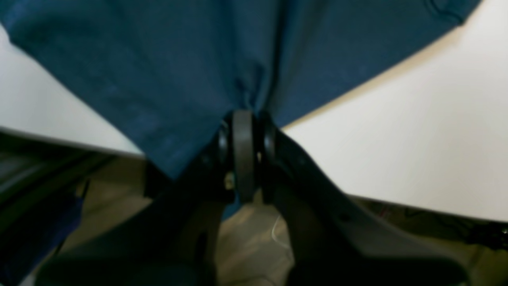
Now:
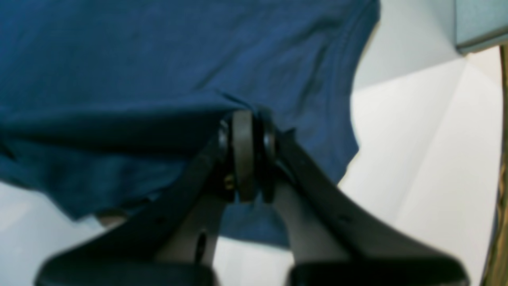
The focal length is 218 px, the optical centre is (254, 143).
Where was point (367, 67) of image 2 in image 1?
out of view
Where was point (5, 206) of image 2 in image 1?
out of view
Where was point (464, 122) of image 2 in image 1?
out of view
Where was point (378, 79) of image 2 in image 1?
out of view
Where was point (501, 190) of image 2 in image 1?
out of view
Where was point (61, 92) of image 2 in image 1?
out of view
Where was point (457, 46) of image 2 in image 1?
out of view
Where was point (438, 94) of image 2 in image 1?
out of view
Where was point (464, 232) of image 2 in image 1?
out of view
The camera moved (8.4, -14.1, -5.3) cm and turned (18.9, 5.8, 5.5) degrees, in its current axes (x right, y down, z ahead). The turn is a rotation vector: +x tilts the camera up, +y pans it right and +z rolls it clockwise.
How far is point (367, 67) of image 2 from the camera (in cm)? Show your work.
Same point in image 1: out of view, so can't triangulate
Depth ≈ 21.9 cm
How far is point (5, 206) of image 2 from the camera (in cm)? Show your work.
Same point in image 1: out of view, so can't triangulate
Depth ≈ 15.2 cm
